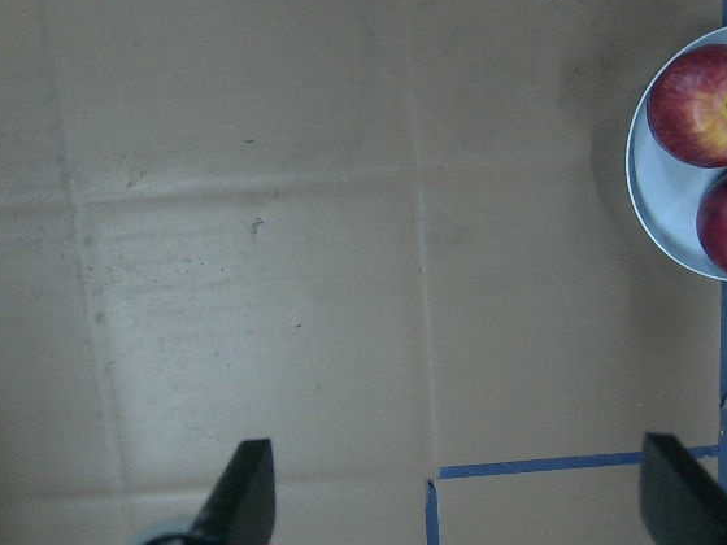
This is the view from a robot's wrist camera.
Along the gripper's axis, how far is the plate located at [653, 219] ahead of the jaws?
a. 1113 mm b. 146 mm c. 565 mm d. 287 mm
d
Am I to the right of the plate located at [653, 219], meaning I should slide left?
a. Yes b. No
b
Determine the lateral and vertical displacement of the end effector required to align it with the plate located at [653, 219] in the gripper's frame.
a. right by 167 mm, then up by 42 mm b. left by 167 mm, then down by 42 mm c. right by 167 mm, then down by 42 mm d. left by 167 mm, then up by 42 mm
a
